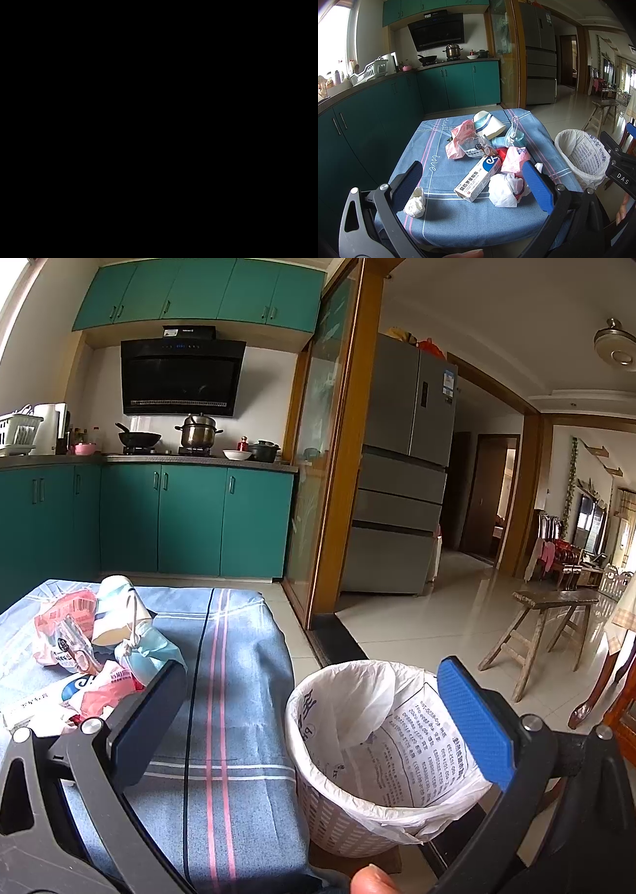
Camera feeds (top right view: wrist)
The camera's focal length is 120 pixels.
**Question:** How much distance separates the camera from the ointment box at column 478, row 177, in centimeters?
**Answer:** 25.1 cm

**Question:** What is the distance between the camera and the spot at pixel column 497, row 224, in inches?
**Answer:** 6.8 in

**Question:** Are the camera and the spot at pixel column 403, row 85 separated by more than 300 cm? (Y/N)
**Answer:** N

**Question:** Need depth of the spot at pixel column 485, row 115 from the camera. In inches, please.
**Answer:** 14.8 in

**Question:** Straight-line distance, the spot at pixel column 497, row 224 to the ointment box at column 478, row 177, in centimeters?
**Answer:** 11.2 cm

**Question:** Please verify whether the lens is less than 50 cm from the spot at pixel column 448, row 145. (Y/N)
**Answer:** Y

